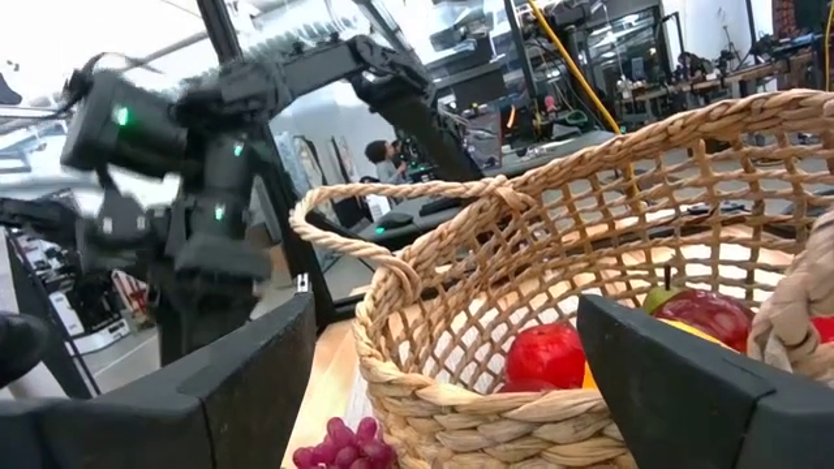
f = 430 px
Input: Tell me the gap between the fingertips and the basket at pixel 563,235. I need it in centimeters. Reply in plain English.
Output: About 26.4 centimeters straight-line.
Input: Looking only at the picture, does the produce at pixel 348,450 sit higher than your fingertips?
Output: No.
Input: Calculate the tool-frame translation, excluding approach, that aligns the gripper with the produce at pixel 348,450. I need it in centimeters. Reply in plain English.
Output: It's 6.9 centimeters left and 24.6 centimeters down.
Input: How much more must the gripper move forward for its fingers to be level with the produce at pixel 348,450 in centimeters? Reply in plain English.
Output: Roughly 18.4 centimeters.
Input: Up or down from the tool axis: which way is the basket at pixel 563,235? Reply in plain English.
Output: Go down.
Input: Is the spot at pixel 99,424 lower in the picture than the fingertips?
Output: Yes.
